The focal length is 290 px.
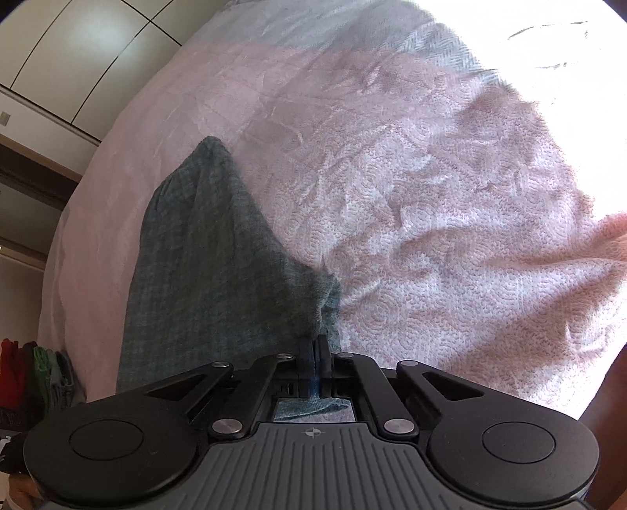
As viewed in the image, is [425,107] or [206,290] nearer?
[425,107]

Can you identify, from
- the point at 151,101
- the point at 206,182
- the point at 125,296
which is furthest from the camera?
the point at 151,101

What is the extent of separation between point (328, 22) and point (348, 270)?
45.4 centimetres

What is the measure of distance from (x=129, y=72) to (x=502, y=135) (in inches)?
87.30

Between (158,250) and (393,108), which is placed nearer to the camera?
(393,108)

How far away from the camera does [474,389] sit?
67 mm

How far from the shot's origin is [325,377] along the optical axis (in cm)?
9.4

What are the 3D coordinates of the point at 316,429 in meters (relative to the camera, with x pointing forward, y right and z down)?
(0.057, 0.001, 0.035)

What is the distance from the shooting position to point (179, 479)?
0.039 meters

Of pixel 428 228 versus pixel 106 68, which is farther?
pixel 106 68

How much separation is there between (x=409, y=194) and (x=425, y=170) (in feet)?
0.086

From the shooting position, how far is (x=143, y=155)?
53.6 centimetres

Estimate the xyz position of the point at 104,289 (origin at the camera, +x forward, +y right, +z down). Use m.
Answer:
(0.461, -0.404, 0.039)

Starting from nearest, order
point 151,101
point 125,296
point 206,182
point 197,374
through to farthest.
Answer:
1. point 197,374
2. point 206,182
3. point 125,296
4. point 151,101

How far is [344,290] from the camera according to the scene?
0.207m

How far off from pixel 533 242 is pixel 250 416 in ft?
0.622

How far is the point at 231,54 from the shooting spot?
495mm

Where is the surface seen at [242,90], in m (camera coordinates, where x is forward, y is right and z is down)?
(0.406, -0.113, -0.297)

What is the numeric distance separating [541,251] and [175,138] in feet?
1.897

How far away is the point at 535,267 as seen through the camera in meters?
0.140

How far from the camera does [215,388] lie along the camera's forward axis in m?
0.075

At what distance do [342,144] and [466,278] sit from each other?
0.168 m

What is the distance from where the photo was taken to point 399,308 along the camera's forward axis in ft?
0.608
